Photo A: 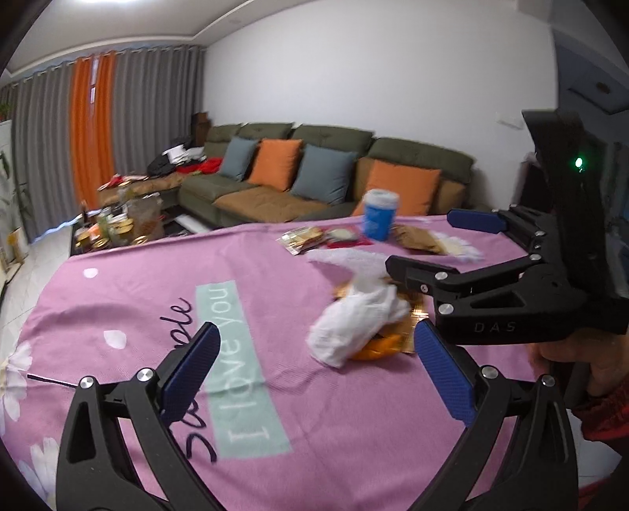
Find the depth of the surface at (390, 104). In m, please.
1.464 metres
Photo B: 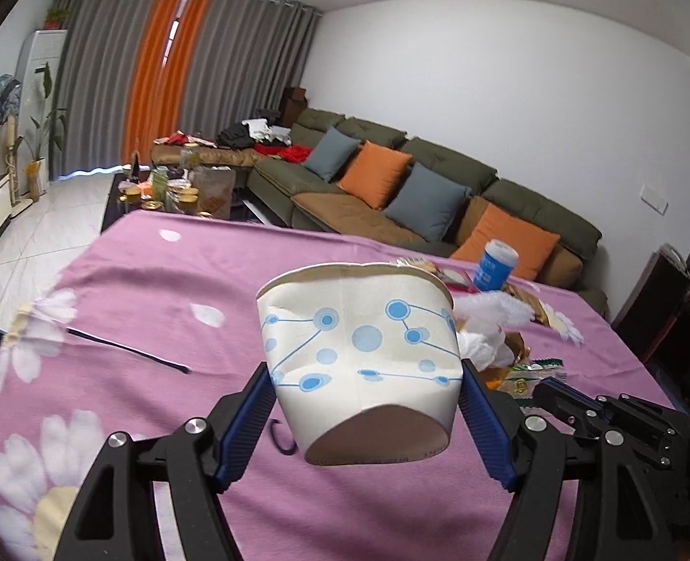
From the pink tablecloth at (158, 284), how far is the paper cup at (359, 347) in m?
0.232 metres
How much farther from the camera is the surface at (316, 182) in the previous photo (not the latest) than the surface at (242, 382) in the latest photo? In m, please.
1.344 metres
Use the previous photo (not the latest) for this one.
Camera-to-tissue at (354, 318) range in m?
0.194 metres
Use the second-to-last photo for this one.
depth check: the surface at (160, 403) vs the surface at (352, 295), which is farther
The surface at (352, 295)
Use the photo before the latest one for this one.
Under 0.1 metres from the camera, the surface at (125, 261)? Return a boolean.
False
